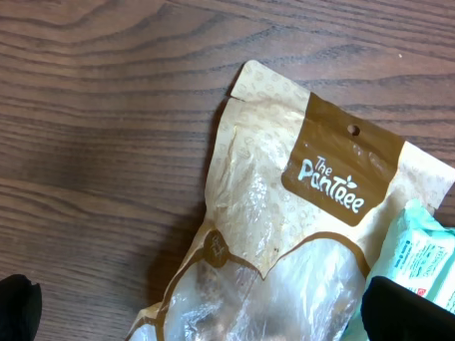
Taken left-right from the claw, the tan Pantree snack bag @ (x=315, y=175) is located 71 mm to the right.
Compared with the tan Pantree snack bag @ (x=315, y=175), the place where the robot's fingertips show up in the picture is lower.
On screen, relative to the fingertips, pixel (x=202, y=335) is lower.
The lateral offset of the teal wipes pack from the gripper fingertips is 146 mm to the right.
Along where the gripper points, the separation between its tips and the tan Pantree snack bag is 94 mm.
